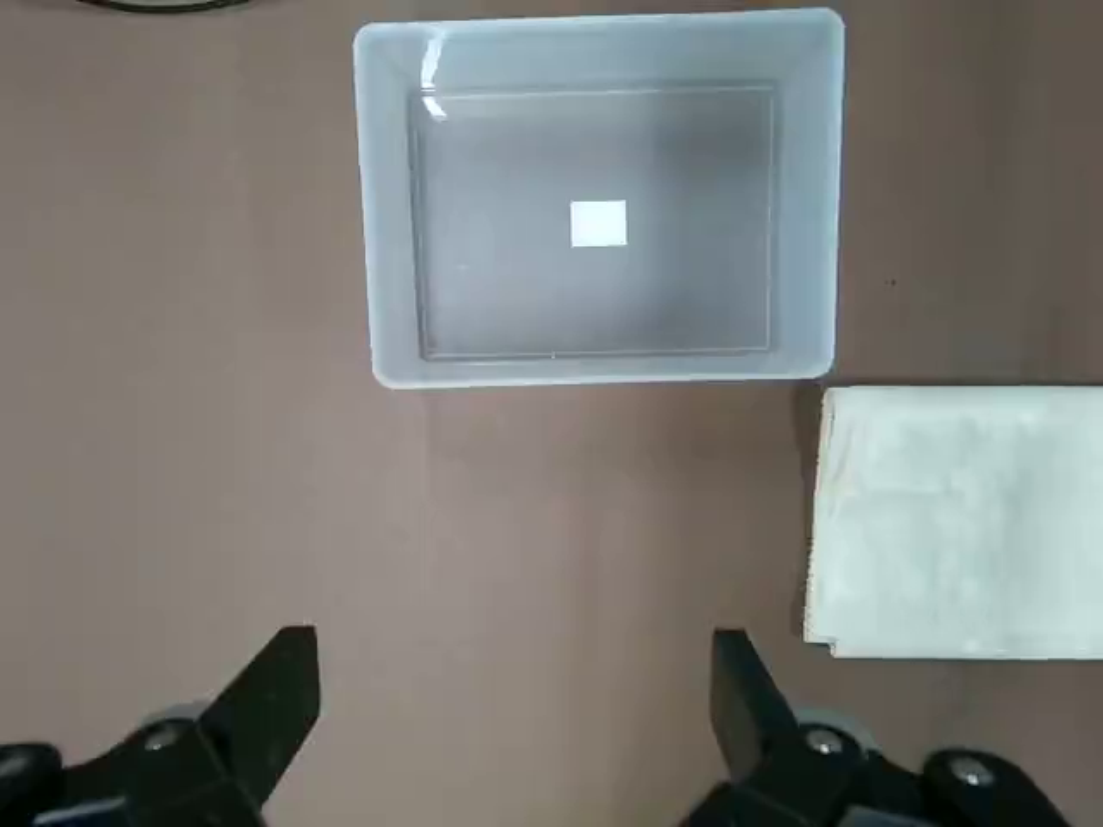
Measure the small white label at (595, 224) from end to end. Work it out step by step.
Real size ≈ 4.6 cm
Edges: (570, 225), (625, 223)
Apparent size = √((625 - 570)² + (225 - 223)²) = 55 px
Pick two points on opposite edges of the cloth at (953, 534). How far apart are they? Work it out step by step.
Real size ≈ 23.8 cm
Edges: (953, 388), (953, 657)
Apparent size = 657 - 388 = 269 px
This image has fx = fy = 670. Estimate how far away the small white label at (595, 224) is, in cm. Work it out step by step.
Depth = focal length · real size / apparent size = 670 · 4.6 / 55 = 56.0 cm
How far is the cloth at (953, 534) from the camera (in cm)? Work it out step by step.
Depth = focal length · real size / apparent size = 670 · 23.8 / 269 = 59.3 cm
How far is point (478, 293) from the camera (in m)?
0.563
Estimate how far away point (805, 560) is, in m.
0.590
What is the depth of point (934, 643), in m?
0.585
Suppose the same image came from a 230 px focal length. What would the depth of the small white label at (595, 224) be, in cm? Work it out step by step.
Depth = focal length · real size / apparent size = 230 · 4.6 / 55 = 19.2 cm
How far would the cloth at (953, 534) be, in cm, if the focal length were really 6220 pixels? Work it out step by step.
Depth = focal length · real size / apparent size = 6220 · 23.8 / 269 = 550.3 cm
